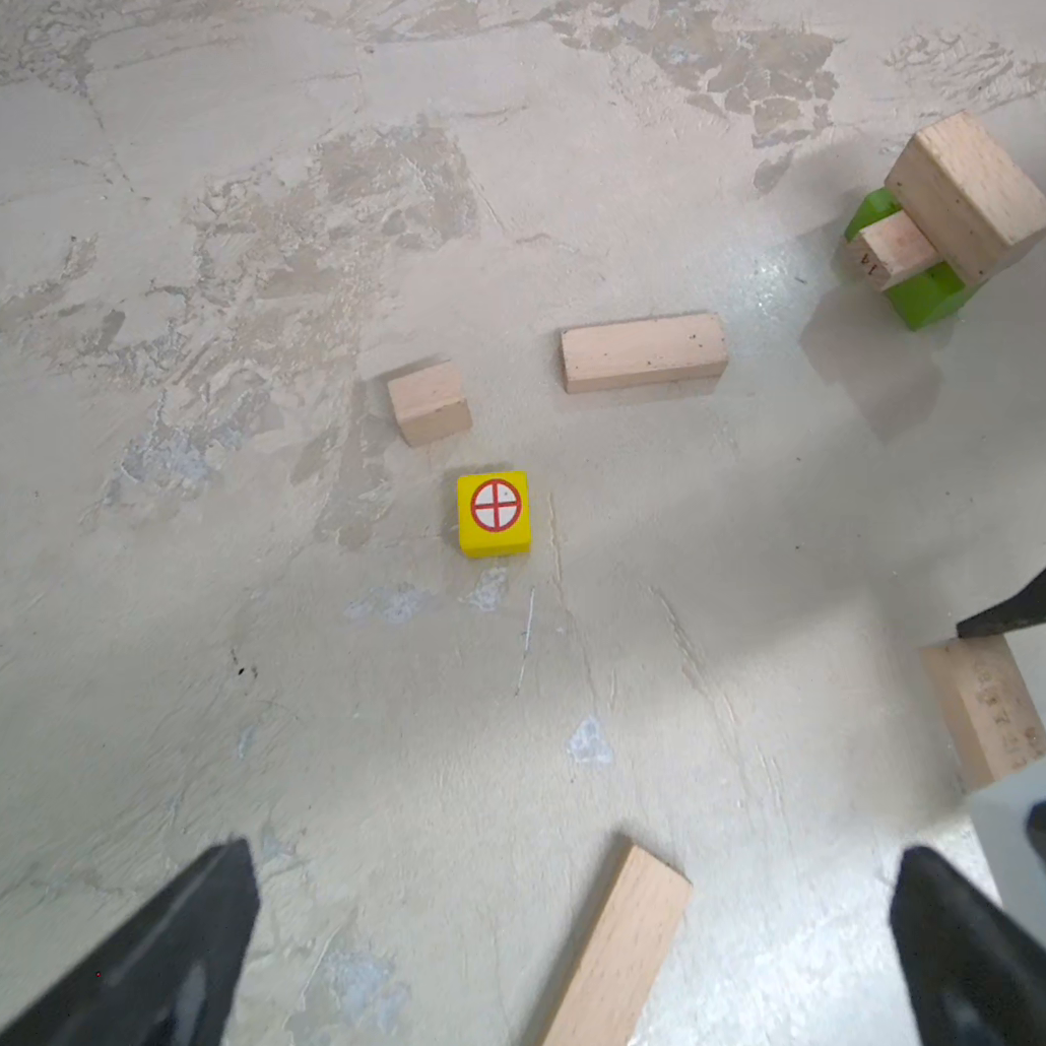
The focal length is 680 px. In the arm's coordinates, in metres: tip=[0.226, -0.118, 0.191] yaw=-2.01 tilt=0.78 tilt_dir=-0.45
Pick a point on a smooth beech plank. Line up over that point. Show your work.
Smooth beech plank: at (613, 957)
Where the gripper would land: (564, 721)
Offset right in the picture ≈ 0.017 m
Offset up in the picture ≈ -0.069 m
Picture right, in the arm's axes = (cos(yaw), sin(yaw)) = (cos(-2.01), sin(-2.01)) = (-0.425, -0.905)
Picture up, in the arm's axes = (-sin(yaw), cos(yaw)) = (0.905, -0.425)
Move = offset right · picture right + offset up · picture up = 0.017 · (-0.425, -0.905) + (-0.069) · (0.905, -0.425) = (-0.070, 0.014) m
New position = tip + move = (0.226, -0.118) + (-0.070, 0.014) = (0.156, -0.104) m
Distance to move = √((-0.070)² + 0.014²) = 0.071 m
Lined up already (within 0.02 m)? 0.071 ≥ 0.02, so no
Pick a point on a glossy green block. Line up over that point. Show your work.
Glossy green block: at (920, 297)
Where the gripper would land: (564, 721)
Offset right in the picture ≈ 0.168 m
Offset up in the picture ≈ 0.173 m
Picture right, in the arm's axes = (cos(yaw), sin(yaw)) = (cos(-2.01), sin(-2.01)) = (-0.425, -0.905)
Picture up, in the arm's axes = (-sin(yaw), cos(yaw)) = (0.905, -0.425)
Move = offset right · picture right + offset up · picture up = 0.168 · (-0.425, -0.905) + 0.173 · (0.905, -0.425) = (0.085, -0.226) m
New position = tip + move = (0.226, -0.118) + (0.085, -0.226) = (0.311, -0.344) m
Distance to move = √(0.085² + (-0.226)²) = 0.241 m
Lined up already (within 0.02 m)? 0.241 ≥ 0.02, so no
